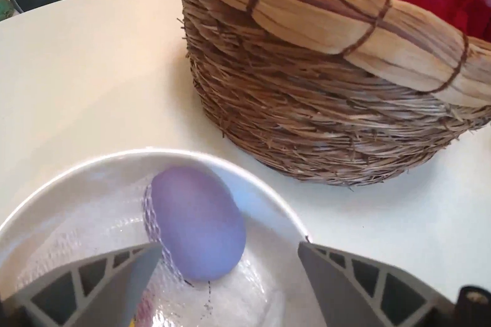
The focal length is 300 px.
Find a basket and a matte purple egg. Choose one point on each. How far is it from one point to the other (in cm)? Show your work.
Basket: at (332, 79), depth ≈ 12.7 cm
Matte purple egg: at (198, 217), depth ≈ 12.4 cm
Gap in the image plane ≈ 8.0 cm
Depth gap = 12.7 - 12.4 = 0.3 cm
Distance = √(gap in the image plane² + depth gap²) = √(8.0² + 0.3²) = 8.0 cm
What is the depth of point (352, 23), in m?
0.10
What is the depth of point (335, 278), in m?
0.09
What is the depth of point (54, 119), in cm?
20.1
